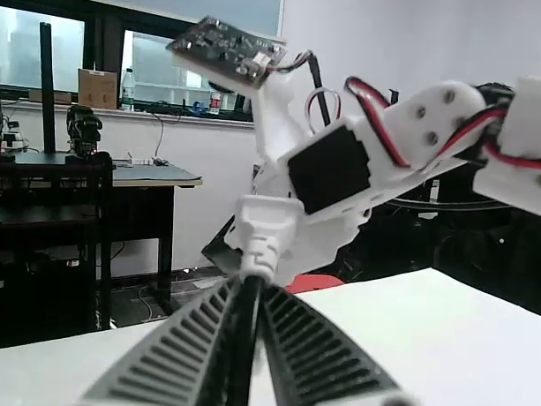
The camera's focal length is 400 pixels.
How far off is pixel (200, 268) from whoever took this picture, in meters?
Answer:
The depth is 2.235 m.
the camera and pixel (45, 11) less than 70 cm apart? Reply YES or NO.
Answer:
NO.
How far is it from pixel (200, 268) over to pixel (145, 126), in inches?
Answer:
It's about 32.5 in.
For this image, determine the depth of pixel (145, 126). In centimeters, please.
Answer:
About 195.5 cm.
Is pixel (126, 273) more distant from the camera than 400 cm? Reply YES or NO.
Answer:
NO.
